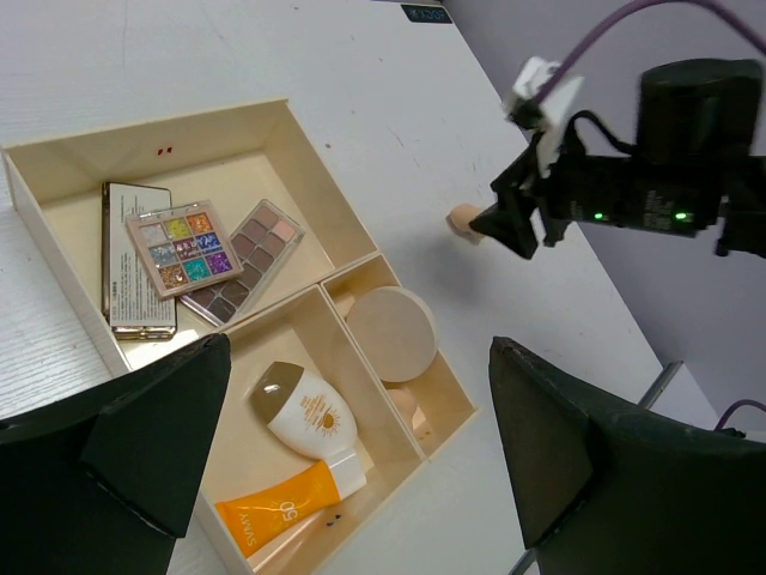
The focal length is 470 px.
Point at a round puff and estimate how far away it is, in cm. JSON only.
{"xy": [393, 333], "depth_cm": 41.7}
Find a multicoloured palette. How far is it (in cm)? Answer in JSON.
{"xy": [183, 247], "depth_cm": 38.0}
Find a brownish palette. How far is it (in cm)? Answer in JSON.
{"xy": [259, 256], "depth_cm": 42.5}
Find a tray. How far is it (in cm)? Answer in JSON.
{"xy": [329, 181], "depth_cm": 42.7}
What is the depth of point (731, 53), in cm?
59.5
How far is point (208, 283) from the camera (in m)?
0.381
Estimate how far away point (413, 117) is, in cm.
63.1
